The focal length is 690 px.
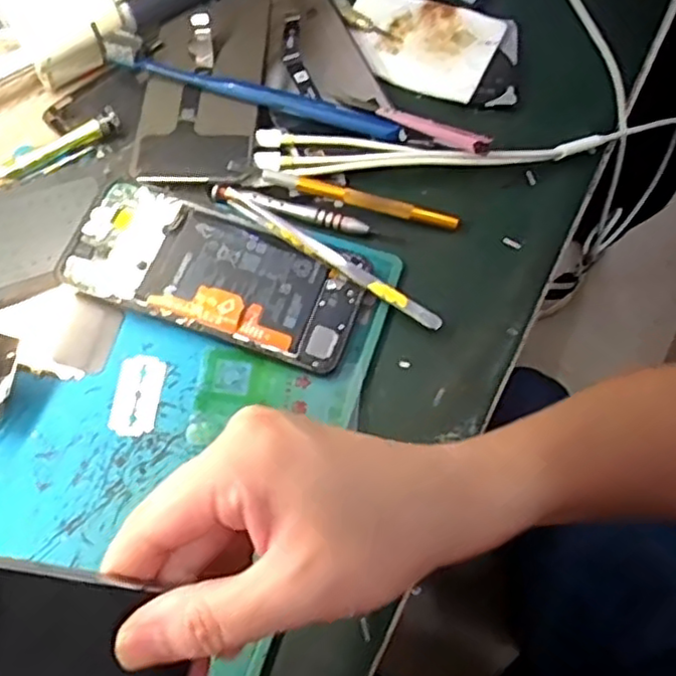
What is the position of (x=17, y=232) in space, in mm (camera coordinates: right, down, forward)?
(-181, -59, 388)

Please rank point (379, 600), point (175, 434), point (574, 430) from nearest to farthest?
point (379, 600), point (574, 430), point (175, 434)

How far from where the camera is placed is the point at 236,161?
40.3 cm

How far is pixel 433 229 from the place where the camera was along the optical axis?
0.401 metres

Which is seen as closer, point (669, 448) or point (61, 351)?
point (669, 448)

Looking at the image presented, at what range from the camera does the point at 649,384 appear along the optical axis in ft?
0.992

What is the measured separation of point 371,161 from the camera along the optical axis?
409 mm

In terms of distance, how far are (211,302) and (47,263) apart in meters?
0.099

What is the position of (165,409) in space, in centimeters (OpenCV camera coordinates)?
(-9.0, 3.7, 35.8)

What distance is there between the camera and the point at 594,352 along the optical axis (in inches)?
64.96

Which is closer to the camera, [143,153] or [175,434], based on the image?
[175,434]

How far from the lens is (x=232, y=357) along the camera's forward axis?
0.368 metres

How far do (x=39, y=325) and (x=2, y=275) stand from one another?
0.123ft

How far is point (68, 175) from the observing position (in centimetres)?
40.5

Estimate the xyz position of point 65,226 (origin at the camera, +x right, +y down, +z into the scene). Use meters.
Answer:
(-0.156, -0.064, 0.393)

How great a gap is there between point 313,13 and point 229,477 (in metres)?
0.364

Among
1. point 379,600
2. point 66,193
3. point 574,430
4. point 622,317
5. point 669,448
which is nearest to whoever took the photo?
point 379,600

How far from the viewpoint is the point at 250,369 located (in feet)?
1.197

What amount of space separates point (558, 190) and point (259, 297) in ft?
0.644

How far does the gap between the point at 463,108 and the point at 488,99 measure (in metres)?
0.017

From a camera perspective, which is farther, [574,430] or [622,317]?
[622,317]

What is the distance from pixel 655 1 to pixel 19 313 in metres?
0.486

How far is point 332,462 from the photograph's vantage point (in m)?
0.224
